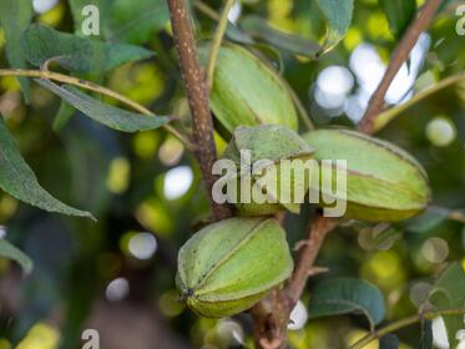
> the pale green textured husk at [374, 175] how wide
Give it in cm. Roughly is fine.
The real width of the pale green textured husk at [374, 175] is roughly 3 cm.
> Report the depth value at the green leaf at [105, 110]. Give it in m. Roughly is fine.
In this image, the depth of the green leaf at [105, 110] is roughly 0.45 m.
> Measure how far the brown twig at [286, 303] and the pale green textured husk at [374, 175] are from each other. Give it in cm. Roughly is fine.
Measured in 3D, the distance from the brown twig at [286, 303] to the pale green textured husk at [374, 175] is 5 cm.
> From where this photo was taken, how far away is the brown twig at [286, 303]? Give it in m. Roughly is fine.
The depth of the brown twig at [286, 303] is 0.47 m.
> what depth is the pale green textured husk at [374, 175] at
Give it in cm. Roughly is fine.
Along the camera's viewing axis, the pale green textured husk at [374, 175] is 48 cm out.
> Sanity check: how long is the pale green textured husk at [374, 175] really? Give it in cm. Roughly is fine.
The maximum extent of the pale green textured husk at [374, 175] is roughly 5 cm.
